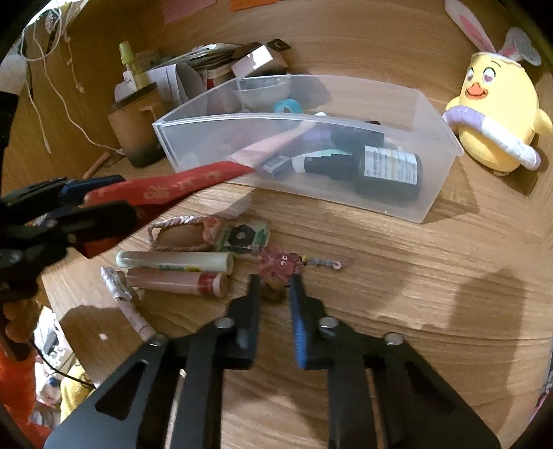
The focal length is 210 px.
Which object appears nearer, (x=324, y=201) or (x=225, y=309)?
(x=225, y=309)

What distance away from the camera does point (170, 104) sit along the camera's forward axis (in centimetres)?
26.9

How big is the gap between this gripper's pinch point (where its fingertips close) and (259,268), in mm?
19

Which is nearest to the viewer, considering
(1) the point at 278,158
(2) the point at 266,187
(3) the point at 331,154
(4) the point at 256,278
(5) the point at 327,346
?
(5) the point at 327,346

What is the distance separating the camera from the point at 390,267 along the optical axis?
12.8 centimetres

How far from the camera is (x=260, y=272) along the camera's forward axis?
0.450 ft

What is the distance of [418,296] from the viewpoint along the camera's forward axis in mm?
110

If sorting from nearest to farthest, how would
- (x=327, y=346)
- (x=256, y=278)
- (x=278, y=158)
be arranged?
(x=327, y=346), (x=256, y=278), (x=278, y=158)

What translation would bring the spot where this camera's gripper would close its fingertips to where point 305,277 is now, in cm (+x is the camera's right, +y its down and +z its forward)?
(2.0, -0.6, 0.5)

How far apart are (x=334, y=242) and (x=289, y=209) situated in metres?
0.048

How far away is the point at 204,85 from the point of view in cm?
28.0

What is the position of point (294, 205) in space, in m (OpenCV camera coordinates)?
(0.018, -0.021, 0.177)

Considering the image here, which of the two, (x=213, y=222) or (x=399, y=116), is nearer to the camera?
(x=213, y=222)

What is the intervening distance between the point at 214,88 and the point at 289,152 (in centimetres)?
17.2

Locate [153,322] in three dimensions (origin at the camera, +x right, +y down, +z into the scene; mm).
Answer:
(-85, 66, 125)

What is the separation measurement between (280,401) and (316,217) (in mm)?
132

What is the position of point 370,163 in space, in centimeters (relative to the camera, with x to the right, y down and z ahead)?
(6.5, -4.4, 12.7)

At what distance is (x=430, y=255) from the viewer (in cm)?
12.6

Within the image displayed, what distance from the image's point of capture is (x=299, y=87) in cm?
23.2

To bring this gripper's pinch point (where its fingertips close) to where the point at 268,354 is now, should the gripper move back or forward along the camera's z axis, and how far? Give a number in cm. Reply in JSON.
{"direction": "back", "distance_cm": 2.3}

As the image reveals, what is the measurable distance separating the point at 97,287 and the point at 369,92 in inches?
14.49

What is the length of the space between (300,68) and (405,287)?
1.250 ft

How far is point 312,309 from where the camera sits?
9.0cm

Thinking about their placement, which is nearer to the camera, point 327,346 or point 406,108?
point 327,346

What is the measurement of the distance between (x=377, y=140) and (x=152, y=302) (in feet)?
0.625

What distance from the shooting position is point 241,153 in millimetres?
168

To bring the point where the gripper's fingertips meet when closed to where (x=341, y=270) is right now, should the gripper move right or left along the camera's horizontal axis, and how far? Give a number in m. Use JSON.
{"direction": "right", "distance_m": 0.044}
